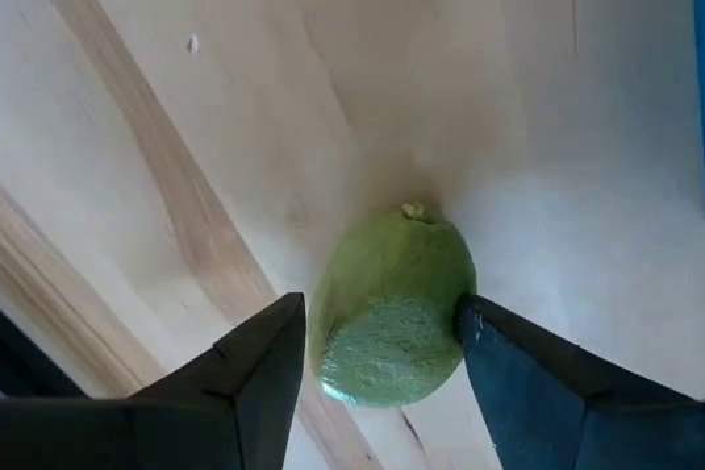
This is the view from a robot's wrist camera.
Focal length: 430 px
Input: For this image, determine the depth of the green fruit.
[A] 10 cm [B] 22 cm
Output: A
